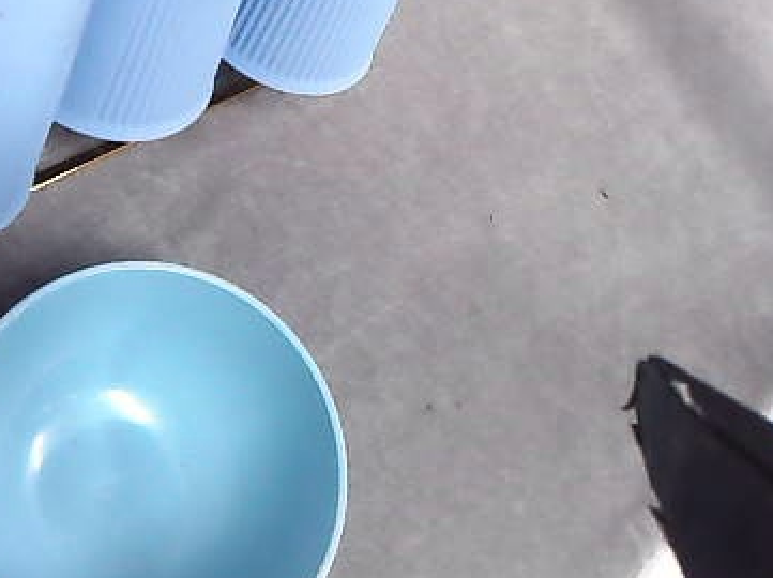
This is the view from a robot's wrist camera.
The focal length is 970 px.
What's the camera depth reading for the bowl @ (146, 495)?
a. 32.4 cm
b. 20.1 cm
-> a
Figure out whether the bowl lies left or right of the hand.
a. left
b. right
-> a
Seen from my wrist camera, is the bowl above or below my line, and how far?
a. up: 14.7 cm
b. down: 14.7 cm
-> b
